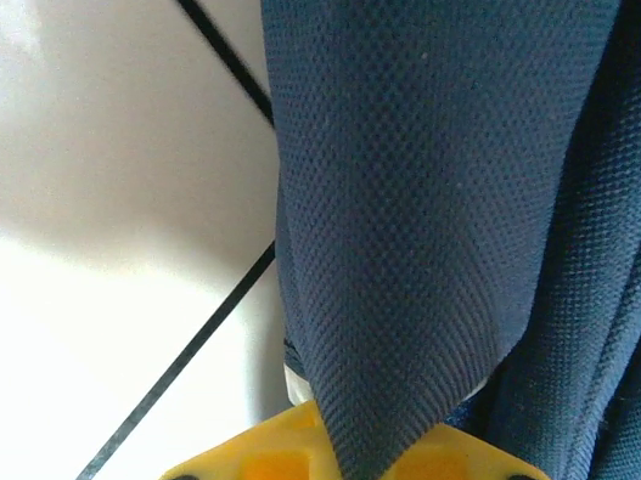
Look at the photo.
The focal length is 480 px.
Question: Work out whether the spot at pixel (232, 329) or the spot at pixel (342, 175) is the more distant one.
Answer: It's the spot at pixel (232, 329).

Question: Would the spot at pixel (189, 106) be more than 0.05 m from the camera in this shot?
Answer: yes

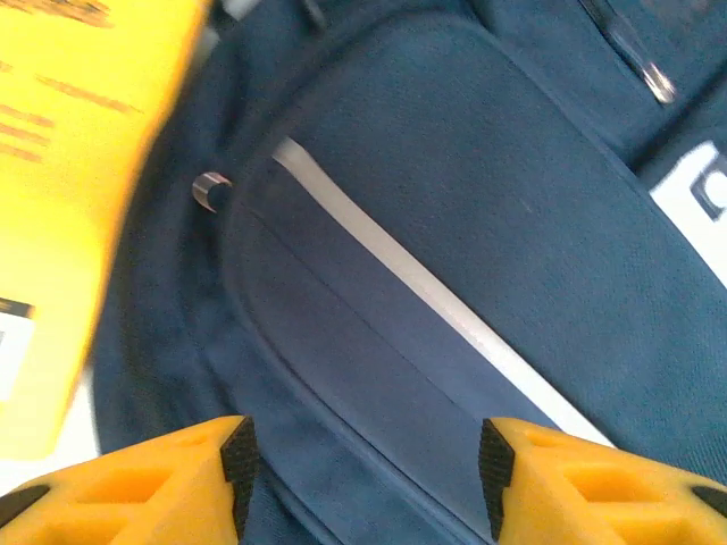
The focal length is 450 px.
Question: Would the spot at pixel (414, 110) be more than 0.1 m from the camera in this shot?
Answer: yes

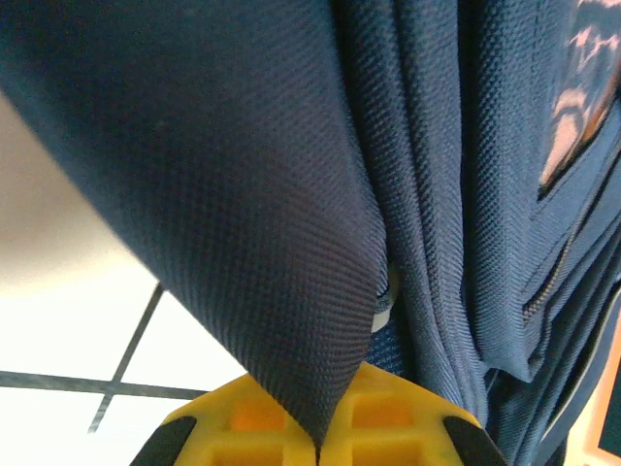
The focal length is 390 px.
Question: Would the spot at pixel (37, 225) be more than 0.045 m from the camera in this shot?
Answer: yes

